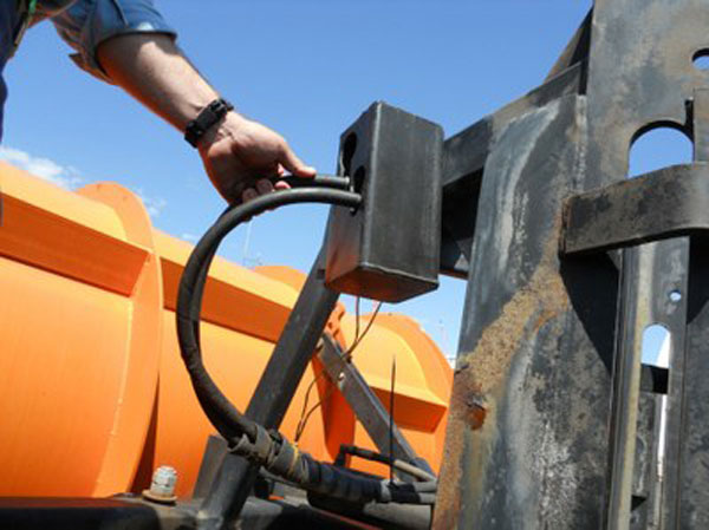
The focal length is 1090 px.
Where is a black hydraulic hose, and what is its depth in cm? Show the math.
Pixel: (228, 413)
Edge pixels: (219, 217), (316, 491)
Span in the image = sqrt((316 - 219)**2 + (491 - 217)**2) = 291 px
Actual span ~ 37.7 cm
Distance = focal length * actual span / span in the image = 1090 * 37.7 / 291 = 141.2 cm
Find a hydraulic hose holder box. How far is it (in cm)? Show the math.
Pixel: (389, 208)
Edge pixels: (379, 298), (398, 109)
Span in the image = sqrt((398 - 379)**2 + (298 - 109)**2) = 190 px
Actual span ~ 24.5 cm
Distance = focal length * actual span / span in the image = 1090 * 24.5 / 190 = 140.6 cm
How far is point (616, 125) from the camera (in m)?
1.302
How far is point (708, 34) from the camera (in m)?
1.308
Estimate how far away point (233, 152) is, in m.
1.709
